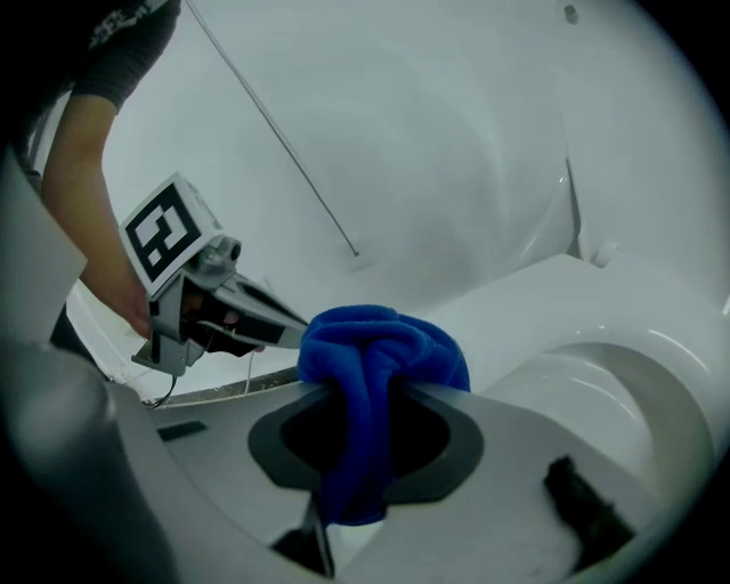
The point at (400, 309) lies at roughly 62.5 cm from the camera.
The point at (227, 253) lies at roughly 14.3 cm from the camera.
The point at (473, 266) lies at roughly 59.3 cm from the camera.
